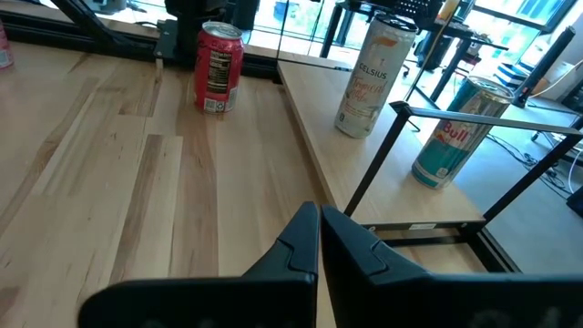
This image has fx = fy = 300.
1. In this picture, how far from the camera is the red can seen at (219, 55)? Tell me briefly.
The red can seen at (219, 55) is at a depth of 394 millimeters.
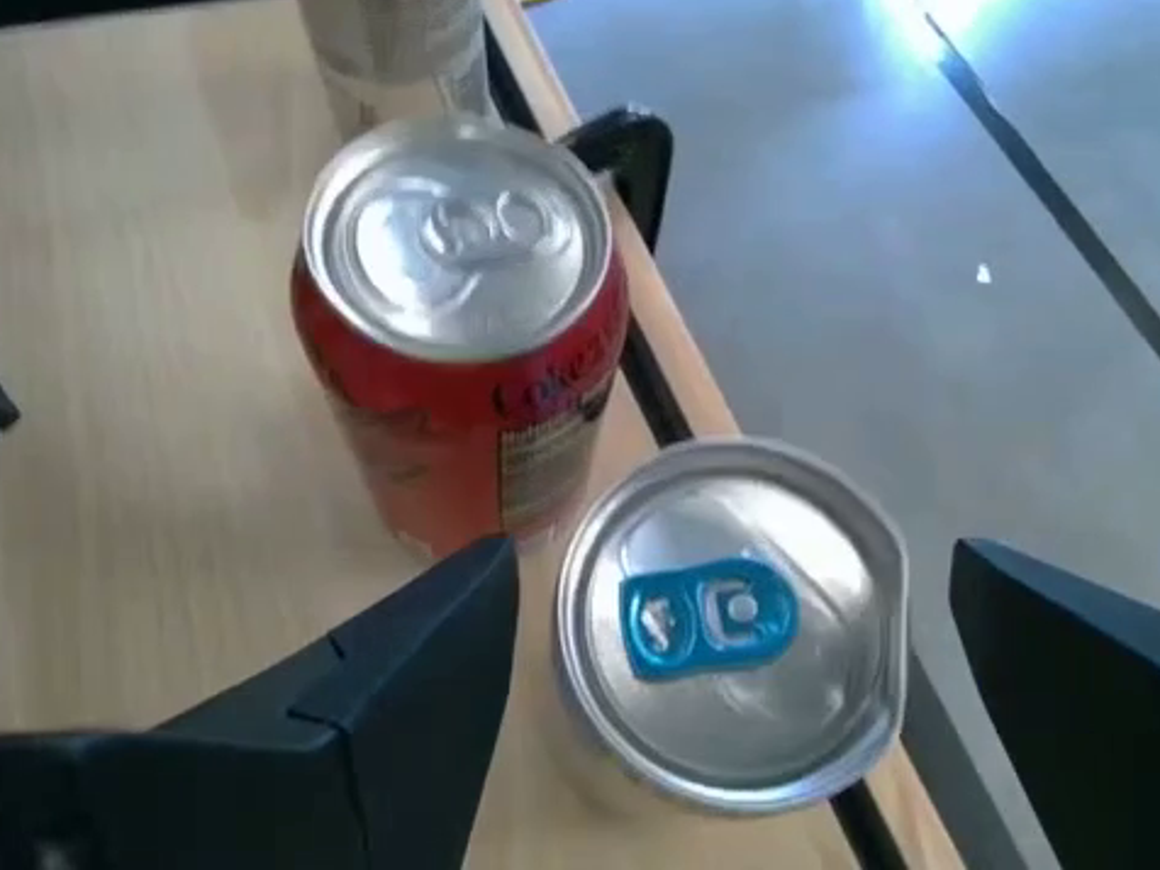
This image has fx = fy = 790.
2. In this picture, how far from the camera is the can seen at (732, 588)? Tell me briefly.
The can seen at (732, 588) is at a depth of 109 millimeters.
